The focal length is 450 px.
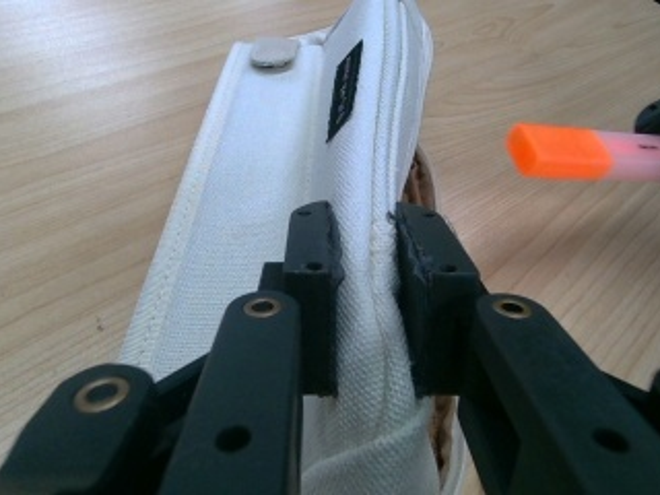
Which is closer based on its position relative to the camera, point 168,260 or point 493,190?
point 168,260

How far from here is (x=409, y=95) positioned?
14.6cm

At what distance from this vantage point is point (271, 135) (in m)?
0.219

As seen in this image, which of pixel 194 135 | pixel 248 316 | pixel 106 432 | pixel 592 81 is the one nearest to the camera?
pixel 106 432

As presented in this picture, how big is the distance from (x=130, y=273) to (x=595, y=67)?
38.7cm

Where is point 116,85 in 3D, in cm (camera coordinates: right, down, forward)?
(-11.6, -8.8, 24.3)

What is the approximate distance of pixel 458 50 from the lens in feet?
1.102

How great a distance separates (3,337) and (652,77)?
0.482 meters

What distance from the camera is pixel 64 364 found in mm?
160

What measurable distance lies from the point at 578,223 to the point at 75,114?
27.8 cm

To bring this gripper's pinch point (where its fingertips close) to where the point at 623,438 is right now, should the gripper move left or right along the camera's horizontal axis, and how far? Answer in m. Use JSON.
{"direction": "right", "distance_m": 0.022}

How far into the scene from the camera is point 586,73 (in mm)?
357

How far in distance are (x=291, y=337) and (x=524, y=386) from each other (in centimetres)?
3.3

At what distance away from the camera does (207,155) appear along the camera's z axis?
8.44 inches

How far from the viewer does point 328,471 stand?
0.089 m

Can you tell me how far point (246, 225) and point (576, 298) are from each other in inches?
6.56

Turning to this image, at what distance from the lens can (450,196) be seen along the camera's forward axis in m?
0.247

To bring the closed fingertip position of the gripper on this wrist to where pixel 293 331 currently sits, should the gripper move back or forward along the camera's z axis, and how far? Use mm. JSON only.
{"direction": "back", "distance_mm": 41}

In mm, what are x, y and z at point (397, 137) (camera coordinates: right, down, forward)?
(19, -32, 129)

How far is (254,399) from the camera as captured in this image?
5.7cm

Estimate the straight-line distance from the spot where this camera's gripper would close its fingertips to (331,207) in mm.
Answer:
17

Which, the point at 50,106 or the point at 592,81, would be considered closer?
the point at 50,106

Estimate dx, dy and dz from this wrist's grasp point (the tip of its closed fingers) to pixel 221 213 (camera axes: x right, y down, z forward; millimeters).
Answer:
(-58, -17, 84)

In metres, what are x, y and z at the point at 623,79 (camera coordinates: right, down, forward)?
(0.243, -0.139, 0.364)

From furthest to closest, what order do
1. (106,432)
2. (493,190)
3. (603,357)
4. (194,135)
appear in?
(493,190), (194,135), (603,357), (106,432)

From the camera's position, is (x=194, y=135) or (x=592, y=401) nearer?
(x=592, y=401)

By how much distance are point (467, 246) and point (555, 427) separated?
184 mm
